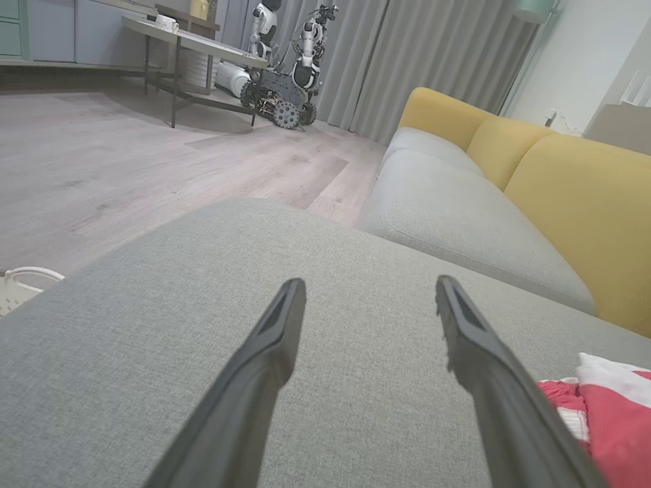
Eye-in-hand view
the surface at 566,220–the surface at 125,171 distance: 5.1 ft.
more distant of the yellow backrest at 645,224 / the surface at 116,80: The surface at 116,80.
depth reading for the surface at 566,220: 3.2 ft.
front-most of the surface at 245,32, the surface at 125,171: The surface at 125,171.
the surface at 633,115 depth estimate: 4.2 ft.
